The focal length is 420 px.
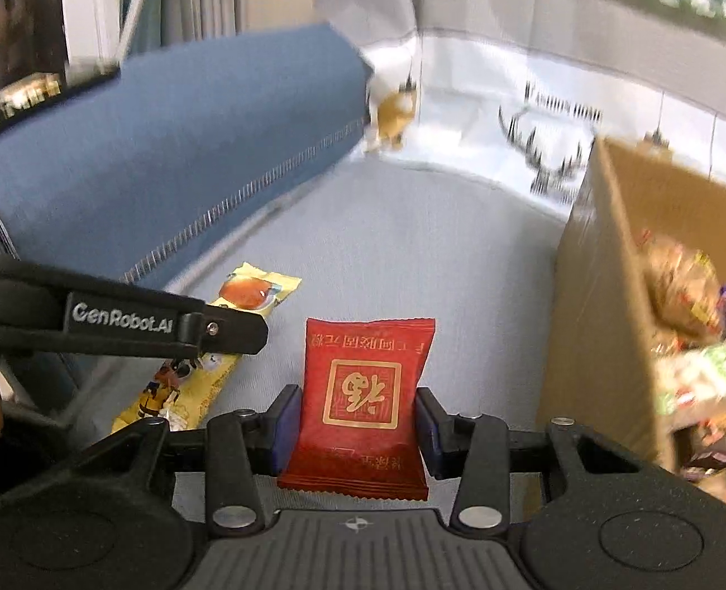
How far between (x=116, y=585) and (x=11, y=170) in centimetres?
24.7

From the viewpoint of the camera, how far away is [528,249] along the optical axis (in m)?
0.387

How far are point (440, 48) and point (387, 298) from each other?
440 millimetres

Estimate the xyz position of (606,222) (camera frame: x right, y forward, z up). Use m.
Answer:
(0.140, 0.209, 0.042)

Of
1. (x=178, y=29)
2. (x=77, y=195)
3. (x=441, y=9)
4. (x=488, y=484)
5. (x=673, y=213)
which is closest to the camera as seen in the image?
(x=488, y=484)

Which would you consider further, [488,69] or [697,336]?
[488,69]

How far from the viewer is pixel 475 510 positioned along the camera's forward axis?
0.193 feet

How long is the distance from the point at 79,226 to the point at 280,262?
174mm

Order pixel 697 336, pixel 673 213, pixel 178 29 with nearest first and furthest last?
pixel 697 336 → pixel 673 213 → pixel 178 29

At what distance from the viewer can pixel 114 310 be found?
0.084 m

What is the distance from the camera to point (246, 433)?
3.80 inches

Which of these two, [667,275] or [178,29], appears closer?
[667,275]

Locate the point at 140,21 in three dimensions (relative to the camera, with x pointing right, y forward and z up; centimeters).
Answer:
(-42.3, 58.6, 52.4)

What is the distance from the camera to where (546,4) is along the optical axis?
1.522 ft

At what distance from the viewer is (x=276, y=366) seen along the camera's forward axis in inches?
10.45

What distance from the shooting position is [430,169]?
1.605ft

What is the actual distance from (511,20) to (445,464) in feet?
2.084

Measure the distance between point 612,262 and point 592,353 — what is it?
0.046 meters

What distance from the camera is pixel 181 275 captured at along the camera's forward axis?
12.46 inches

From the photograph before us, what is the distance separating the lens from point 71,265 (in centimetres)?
21.3

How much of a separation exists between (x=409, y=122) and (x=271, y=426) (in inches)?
22.84

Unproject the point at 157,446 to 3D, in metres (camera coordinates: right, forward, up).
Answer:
(-0.043, 0.076, -0.032)

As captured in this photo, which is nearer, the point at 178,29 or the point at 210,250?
the point at 210,250
